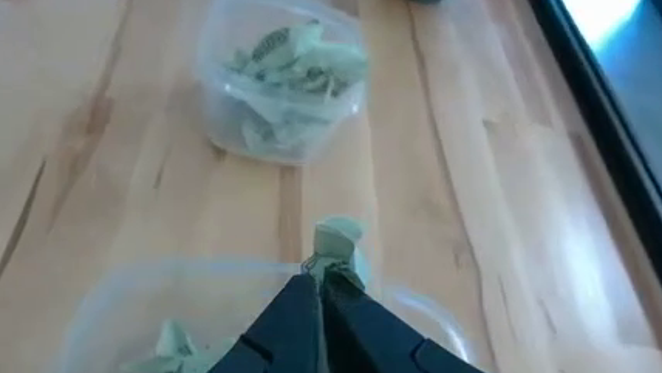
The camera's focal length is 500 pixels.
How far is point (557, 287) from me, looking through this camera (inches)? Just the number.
11.6
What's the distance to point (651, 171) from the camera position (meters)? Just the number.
0.367
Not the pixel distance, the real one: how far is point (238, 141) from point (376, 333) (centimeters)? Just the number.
20.9
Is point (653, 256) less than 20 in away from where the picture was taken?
yes
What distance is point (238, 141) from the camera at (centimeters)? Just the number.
27.4
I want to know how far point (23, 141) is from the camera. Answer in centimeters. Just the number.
23.7
